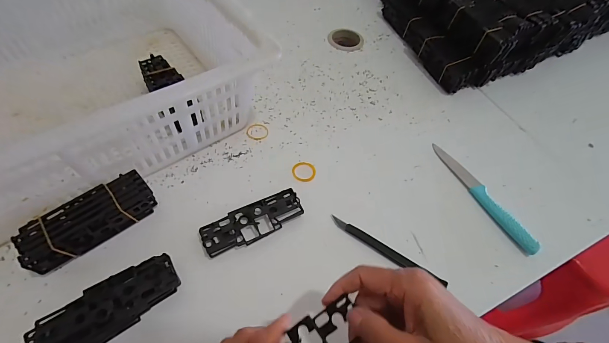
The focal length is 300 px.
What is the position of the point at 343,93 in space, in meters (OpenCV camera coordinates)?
(0.066, -0.132, 0.511)

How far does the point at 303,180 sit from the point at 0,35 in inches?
19.93

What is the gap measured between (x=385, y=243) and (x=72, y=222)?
0.347 meters

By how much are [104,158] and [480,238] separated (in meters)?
0.455

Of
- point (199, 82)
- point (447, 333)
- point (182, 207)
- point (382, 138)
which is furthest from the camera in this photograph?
point (382, 138)

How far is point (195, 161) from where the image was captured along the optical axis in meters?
0.418

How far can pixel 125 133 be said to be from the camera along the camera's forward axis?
0.317 meters

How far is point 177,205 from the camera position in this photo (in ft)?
1.245

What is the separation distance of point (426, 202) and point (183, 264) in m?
0.314

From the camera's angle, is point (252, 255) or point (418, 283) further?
point (252, 255)

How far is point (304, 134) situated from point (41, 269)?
349 mm

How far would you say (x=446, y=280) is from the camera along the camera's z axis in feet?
1.129

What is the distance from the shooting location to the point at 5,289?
0.315 m

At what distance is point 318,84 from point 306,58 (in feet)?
0.228

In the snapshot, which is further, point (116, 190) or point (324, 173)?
point (324, 173)

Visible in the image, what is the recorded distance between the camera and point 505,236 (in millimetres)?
389

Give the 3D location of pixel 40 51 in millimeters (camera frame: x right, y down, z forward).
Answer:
(-427, -193, 489)

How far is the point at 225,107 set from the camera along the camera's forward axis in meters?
0.382

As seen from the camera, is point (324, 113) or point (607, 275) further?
point (607, 275)

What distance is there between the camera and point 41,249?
0.301m

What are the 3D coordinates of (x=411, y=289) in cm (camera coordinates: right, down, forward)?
(7.5, 8.3, 21.1)

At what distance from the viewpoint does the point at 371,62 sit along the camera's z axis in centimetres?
56.3

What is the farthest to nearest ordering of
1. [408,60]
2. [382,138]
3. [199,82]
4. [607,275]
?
[607,275], [408,60], [382,138], [199,82]
